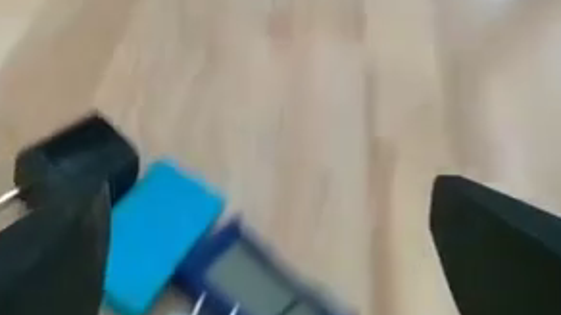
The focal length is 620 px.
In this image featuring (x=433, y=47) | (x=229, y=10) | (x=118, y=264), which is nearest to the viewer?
(x=118, y=264)

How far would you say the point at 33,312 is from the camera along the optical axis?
72 mm

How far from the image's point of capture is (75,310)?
87 millimetres

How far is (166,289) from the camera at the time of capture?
248 millimetres

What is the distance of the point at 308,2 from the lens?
0.398m

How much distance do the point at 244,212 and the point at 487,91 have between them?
0.188 metres

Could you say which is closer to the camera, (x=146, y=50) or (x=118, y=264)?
(x=118, y=264)

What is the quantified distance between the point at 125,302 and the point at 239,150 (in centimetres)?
10.3

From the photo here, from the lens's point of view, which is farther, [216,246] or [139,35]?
[139,35]

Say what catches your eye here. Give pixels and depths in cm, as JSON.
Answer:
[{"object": "black plug", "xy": [75, 160], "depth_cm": 23.7}]

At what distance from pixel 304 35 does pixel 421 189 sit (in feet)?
0.386

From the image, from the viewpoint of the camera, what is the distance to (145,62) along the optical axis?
1.061ft

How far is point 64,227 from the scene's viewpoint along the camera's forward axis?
82mm

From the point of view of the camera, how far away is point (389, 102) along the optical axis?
35.7 centimetres

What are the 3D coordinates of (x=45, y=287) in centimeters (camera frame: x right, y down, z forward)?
(-2.9, 1.6, 7.5)

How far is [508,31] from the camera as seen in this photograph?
1.439ft

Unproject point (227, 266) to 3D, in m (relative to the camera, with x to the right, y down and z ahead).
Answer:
(-0.021, 0.042, 0.248)

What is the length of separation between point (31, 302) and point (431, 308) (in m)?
0.233
